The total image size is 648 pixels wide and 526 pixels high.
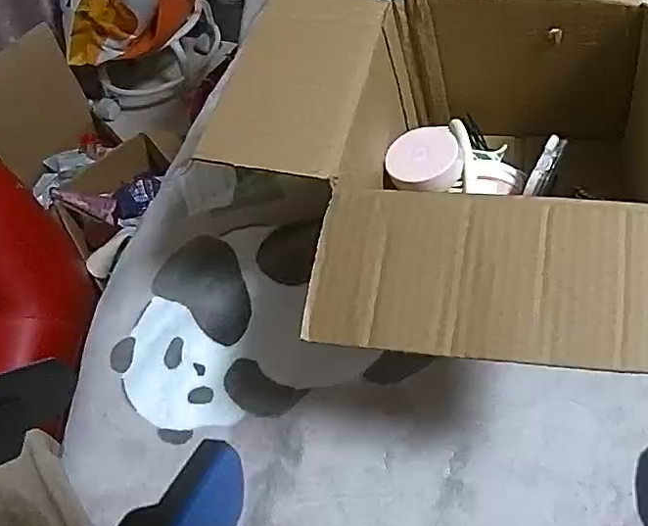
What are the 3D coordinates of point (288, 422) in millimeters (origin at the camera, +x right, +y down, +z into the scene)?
(-26, 106, 397)

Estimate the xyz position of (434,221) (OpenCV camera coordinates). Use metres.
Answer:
(0.052, -0.019, 0.281)

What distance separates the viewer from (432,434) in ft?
1.24

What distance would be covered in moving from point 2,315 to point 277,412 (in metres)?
0.51

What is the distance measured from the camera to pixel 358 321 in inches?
10.73

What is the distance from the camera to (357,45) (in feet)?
1.14

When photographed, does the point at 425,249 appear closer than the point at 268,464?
Yes

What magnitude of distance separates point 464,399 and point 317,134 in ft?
0.64

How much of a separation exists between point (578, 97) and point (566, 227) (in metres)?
0.20

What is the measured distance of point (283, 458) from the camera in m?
0.38

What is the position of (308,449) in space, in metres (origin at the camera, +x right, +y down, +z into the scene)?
(-0.012, 0.121, 0.385)

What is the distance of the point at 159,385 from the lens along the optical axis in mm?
425

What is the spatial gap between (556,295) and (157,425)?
291 millimetres

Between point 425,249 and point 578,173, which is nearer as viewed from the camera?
point 425,249

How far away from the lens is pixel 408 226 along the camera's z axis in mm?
284

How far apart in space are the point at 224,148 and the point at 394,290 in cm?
12.8

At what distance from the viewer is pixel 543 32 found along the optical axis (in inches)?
14.55

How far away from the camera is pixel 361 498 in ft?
1.19

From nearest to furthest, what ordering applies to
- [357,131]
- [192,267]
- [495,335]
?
[495,335] < [357,131] < [192,267]

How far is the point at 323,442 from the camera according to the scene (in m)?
0.39

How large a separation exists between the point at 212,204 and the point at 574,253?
305 millimetres

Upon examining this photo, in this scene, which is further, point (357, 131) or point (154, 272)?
point (154, 272)

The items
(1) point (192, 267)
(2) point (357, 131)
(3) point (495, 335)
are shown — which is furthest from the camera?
(1) point (192, 267)
